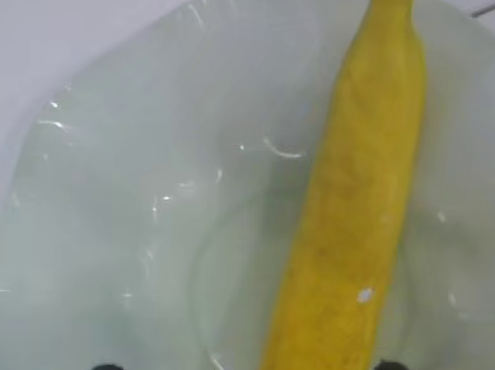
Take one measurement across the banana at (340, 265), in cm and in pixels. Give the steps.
Actual span ≈ 3.5 cm
Opposite edges: (290, 253), (390, 278)
Span in pixels = sqrt((390 - 290)^2 + (278 - 253)^2) = 103 px
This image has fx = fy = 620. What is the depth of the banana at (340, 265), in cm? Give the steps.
Distance from the camera = focal length * actual span / span in pixels = 620 * 3.5 / 103 = 21.1 cm
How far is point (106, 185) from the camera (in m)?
0.255
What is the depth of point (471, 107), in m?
0.242
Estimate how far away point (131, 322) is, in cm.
24.7
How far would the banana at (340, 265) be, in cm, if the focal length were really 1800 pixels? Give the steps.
Distance from the camera = focal length * actual span / span in pixels = 1800 * 3.5 / 103 = 61.2 cm
